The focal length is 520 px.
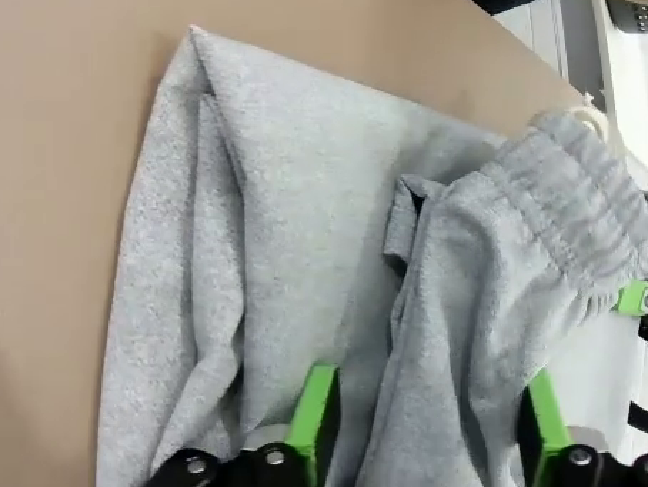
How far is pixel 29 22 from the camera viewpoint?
95 mm

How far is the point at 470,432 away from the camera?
0.133 meters

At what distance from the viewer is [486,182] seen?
0.475 feet

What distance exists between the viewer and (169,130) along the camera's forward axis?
4.85 inches

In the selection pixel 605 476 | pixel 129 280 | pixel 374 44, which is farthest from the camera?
pixel 374 44

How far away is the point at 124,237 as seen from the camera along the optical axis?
0.386 ft

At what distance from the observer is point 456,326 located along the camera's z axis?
5.40 inches

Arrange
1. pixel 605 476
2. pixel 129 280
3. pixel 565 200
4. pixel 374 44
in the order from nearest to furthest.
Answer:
pixel 605 476 < pixel 129 280 < pixel 565 200 < pixel 374 44

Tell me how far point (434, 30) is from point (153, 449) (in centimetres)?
20.6

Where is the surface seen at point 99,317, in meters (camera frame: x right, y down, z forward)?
(-0.053, 0.018, 0.114)

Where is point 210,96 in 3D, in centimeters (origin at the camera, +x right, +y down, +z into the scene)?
(-2.9, -3.7, 12.5)

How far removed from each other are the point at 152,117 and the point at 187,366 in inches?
2.53

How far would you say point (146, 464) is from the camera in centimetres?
12.1

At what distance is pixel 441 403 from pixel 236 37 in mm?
116

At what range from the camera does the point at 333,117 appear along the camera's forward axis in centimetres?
14.5

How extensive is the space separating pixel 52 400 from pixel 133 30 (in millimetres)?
91

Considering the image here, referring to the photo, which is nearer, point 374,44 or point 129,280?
point 129,280

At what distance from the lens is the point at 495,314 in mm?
132

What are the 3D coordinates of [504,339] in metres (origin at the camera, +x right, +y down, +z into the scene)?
(0.049, 0.027, 0.134)

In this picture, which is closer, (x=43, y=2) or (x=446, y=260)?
(x=43, y=2)

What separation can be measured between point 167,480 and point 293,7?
140 millimetres

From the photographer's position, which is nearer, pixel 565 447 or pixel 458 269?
pixel 565 447

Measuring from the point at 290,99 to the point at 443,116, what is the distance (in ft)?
0.269
